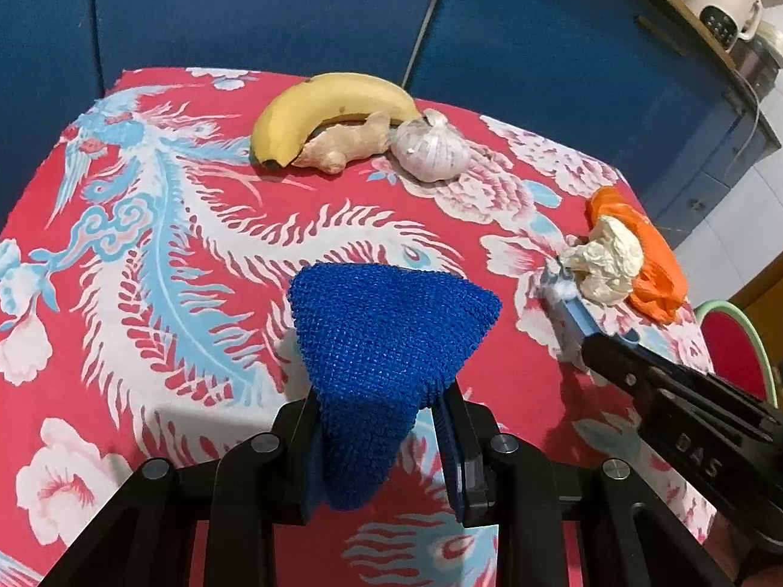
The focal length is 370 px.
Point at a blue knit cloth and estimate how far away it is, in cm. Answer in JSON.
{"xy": [385, 336], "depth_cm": 9.8}
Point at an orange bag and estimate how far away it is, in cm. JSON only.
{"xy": [659, 290], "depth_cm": 22.9}
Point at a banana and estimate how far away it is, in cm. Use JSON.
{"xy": [331, 97], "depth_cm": 24.1}
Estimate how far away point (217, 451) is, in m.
0.124
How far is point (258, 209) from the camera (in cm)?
19.9
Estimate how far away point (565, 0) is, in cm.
33.7
